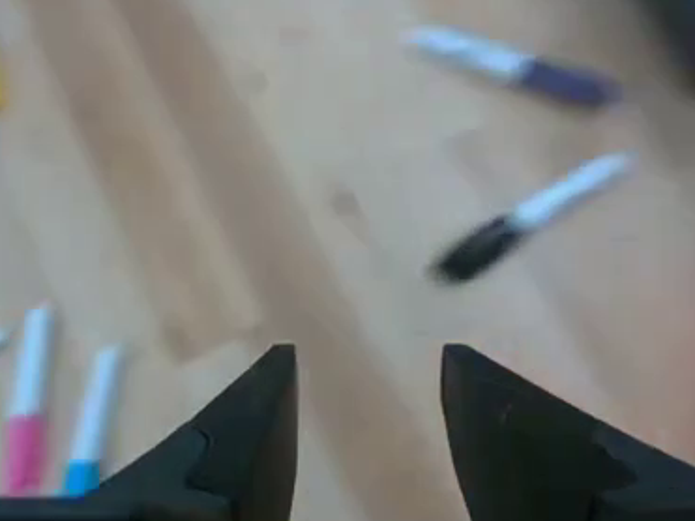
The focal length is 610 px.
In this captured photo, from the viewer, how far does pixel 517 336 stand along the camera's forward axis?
0.245 meters

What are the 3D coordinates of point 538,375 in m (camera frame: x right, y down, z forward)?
(0.074, 0.045, 0.241)

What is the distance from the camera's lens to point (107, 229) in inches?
11.15

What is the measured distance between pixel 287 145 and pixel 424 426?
136 mm

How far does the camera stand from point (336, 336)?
25.6 centimetres

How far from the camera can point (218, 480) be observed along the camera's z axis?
60 millimetres

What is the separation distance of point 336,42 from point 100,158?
12.7 cm

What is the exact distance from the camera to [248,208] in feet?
0.897

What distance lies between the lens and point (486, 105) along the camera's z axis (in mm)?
264

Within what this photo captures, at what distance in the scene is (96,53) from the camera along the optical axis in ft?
0.993

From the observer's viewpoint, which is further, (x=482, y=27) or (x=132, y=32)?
(x=132, y=32)

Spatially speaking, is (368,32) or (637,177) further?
(368,32)

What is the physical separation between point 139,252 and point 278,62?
110 millimetres

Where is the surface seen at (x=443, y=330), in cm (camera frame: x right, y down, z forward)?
(3.8, 2.9, 25.0)

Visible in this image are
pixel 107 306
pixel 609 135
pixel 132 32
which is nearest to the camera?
pixel 609 135

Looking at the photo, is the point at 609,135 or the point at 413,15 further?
the point at 413,15

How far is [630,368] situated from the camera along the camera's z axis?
0.774 feet

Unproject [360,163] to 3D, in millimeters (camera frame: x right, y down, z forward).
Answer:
(5, -42, 269)

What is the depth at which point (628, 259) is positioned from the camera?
24.3cm

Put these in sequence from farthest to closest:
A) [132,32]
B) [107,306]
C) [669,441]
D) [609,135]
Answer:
[132,32], [107,306], [609,135], [669,441]

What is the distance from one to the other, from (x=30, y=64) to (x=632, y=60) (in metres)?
0.290

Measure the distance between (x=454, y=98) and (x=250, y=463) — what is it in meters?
0.230

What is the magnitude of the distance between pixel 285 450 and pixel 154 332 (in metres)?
0.199
